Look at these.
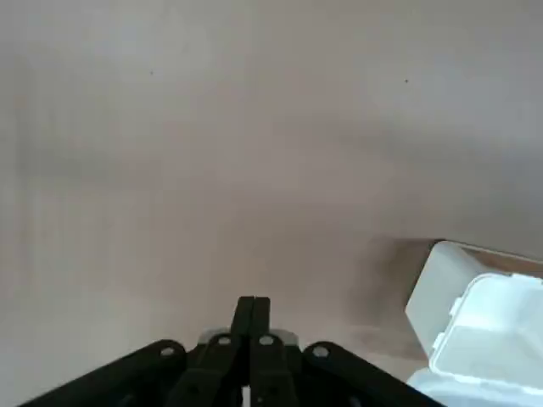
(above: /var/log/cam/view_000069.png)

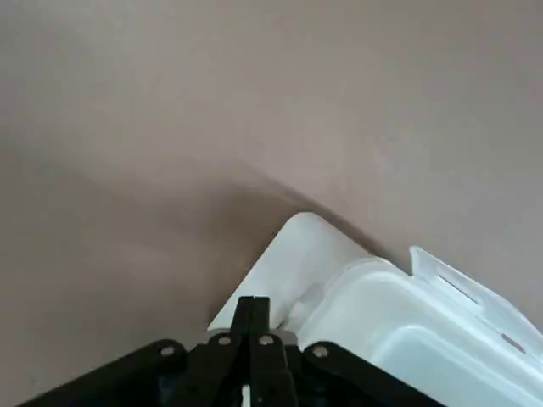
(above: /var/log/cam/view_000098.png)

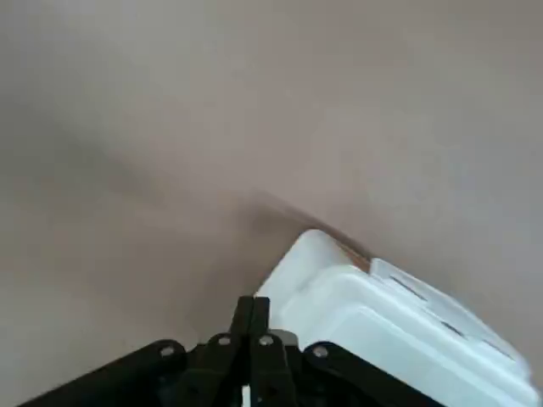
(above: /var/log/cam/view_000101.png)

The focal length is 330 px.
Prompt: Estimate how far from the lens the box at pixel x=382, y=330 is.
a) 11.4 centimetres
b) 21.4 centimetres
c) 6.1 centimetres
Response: b) 21.4 centimetres

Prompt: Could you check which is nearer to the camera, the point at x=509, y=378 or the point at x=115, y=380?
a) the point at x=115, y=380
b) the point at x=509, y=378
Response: a) the point at x=115, y=380

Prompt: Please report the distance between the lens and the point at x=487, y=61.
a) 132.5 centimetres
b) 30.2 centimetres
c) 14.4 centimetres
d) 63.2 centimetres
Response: b) 30.2 centimetres

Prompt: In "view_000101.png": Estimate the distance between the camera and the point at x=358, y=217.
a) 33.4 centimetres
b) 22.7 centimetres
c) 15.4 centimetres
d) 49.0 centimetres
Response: a) 33.4 centimetres

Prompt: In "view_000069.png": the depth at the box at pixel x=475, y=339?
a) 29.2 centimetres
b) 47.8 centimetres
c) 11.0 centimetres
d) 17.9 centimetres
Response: b) 47.8 centimetres

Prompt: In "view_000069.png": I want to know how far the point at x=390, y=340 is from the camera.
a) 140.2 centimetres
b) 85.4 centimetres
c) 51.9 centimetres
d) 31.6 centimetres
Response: c) 51.9 centimetres

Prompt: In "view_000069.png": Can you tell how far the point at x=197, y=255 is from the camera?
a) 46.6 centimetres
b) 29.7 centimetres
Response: a) 46.6 centimetres

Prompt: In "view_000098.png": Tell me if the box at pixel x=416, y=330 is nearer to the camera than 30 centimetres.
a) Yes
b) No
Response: a) Yes

